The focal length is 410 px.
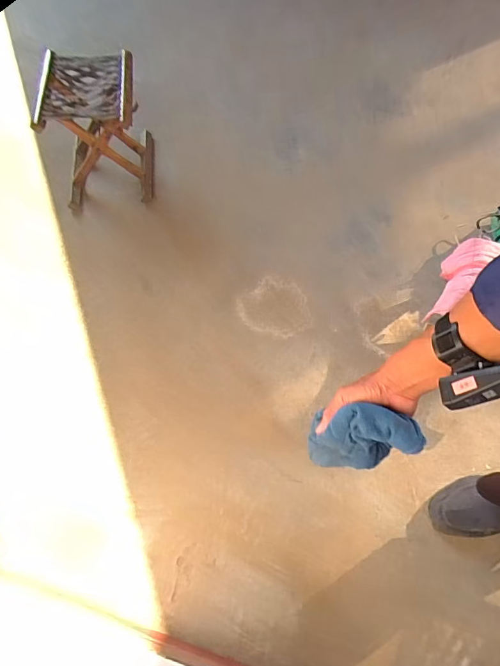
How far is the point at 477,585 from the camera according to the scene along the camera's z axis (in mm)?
769

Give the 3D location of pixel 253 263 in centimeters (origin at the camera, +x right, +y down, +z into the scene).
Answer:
(0.9, -18.2, 106.7)

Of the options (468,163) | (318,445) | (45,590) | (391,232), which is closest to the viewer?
(318,445)

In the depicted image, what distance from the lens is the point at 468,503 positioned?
0.789 metres

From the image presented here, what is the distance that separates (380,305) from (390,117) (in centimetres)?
75.8

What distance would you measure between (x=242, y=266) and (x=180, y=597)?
2.435 feet

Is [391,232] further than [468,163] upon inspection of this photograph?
No

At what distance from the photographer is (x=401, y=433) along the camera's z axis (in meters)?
0.498

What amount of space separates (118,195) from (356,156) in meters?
0.752

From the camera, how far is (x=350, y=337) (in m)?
1.001

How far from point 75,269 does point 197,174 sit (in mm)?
502

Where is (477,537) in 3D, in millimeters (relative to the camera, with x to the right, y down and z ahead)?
(434, 390, 775)

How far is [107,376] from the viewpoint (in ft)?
3.083

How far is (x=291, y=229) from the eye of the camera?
1120 mm

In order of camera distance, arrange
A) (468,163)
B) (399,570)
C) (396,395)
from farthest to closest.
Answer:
1. (468,163)
2. (399,570)
3. (396,395)

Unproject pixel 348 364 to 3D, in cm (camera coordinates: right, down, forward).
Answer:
(23.3, 7.5, 96.4)

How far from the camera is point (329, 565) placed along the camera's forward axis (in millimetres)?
777

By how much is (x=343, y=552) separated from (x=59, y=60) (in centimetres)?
134.0

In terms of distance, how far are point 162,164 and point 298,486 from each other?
3.379 ft

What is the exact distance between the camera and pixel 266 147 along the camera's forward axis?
53.25 inches

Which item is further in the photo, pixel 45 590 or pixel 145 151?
pixel 145 151

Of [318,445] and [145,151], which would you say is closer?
[318,445]

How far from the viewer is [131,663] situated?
60.2cm
